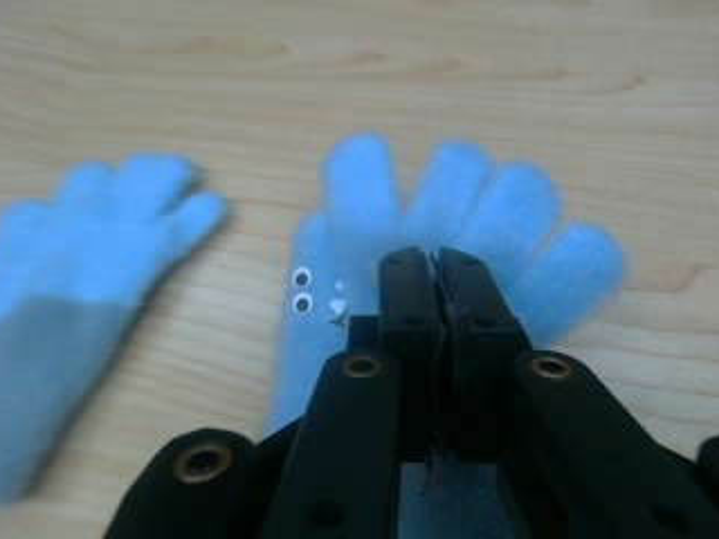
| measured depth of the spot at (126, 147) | 21.8 centimeters |
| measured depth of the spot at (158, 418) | 15.3 centimeters |
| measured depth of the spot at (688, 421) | 13.6 centimeters |
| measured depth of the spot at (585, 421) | 5.9 centimeters |
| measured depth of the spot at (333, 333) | 15.1 centimeters |
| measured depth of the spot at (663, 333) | 15.0 centimeters |
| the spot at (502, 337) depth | 7.6 centimeters |
